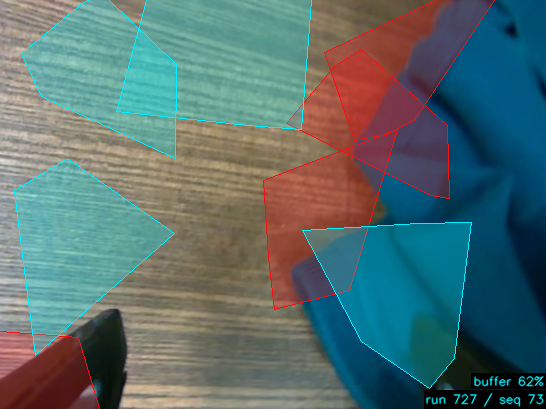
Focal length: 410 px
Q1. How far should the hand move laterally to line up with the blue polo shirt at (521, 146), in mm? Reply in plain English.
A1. Just about 91 mm right.

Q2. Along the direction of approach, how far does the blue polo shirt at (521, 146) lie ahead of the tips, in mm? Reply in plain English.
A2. Still 73 mm.

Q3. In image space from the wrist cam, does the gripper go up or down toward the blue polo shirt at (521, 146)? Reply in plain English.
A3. Up, as the camera sees it.

